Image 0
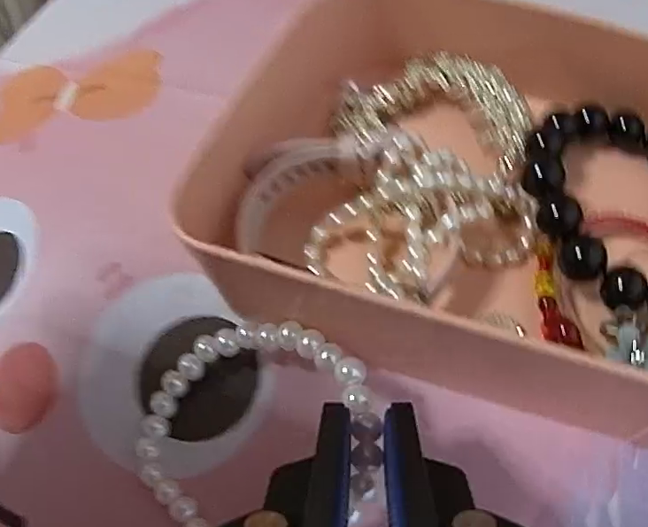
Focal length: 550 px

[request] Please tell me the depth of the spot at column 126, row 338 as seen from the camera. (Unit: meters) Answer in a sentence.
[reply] In camera coordinates, the spot at column 126, row 338 has a depth of 0.174 meters.
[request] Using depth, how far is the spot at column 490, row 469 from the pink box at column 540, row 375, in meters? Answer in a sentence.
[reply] The vector from the spot at column 490, row 469 to the pink box at column 540, row 375 has a length of 0.037 meters.
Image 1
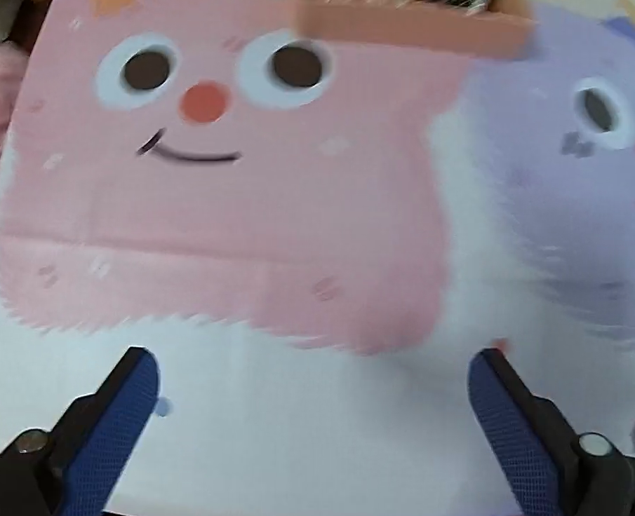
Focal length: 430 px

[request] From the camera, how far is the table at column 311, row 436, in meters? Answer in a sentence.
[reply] Judging by eye, the table at column 311, row 436 is 0.243 meters from the camera.
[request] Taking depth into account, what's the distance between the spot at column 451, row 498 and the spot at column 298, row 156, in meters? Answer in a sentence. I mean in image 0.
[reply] Going straight from the spot at column 451, row 498 to the spot at column 298, row 156 covers 0.113 meters.
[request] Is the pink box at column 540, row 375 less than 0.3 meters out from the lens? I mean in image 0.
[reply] Yes.
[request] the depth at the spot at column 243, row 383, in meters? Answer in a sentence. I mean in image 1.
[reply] The distance between the lens and the spot at column 243, row 383 is 0.247 meters.
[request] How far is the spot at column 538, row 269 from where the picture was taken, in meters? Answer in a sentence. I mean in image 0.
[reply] The spot at column 538, row 269 has a depth from the camera of 0.162 meters.
